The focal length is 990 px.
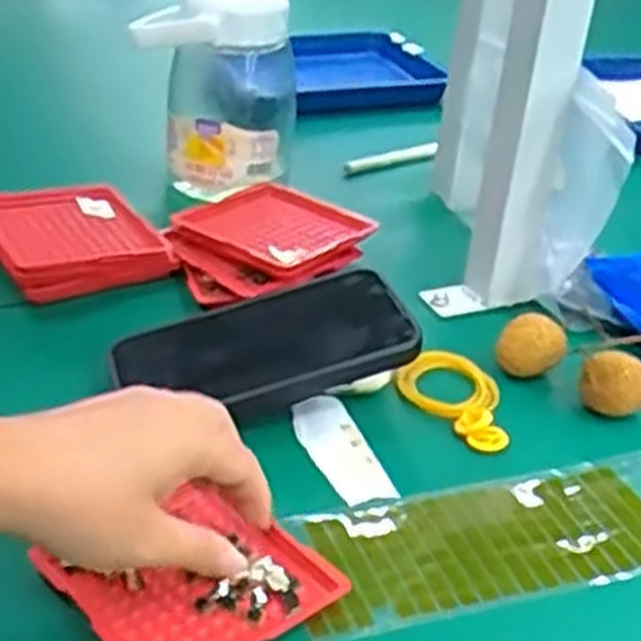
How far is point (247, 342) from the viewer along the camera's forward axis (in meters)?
0.53

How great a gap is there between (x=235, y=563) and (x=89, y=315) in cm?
23.9

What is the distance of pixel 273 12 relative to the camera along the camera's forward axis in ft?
2.25

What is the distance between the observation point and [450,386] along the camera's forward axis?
1.847ft

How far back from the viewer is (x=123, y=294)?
59.8cm

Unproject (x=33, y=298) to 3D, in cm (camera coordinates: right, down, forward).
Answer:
(-17.1, -1.3, 57.7)

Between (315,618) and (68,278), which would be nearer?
(315,618)

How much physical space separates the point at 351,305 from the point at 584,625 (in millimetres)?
206

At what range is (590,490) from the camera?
49.9 cm

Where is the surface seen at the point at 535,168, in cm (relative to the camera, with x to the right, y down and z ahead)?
(12.3, -8.8, 59.1)

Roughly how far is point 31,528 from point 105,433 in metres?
0.04

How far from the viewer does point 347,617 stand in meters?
0.41

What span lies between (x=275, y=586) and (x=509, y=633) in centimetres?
9.8

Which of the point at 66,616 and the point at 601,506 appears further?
the point at 601,506

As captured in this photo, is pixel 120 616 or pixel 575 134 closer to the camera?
pixel 120 616

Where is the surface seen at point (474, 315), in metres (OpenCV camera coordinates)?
(0.094, -0.003, 0.622)

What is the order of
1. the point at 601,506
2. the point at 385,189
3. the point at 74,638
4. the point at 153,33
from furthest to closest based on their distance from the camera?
the point at 385,189
the point at 153,33
the point at 601,506
the point at 74,638

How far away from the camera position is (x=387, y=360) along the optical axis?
0.51 meters

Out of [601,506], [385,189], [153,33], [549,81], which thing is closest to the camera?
[601,506]

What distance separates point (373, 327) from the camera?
52.1 cm

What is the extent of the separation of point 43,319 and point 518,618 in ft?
1.05

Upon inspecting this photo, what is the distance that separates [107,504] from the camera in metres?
0.34
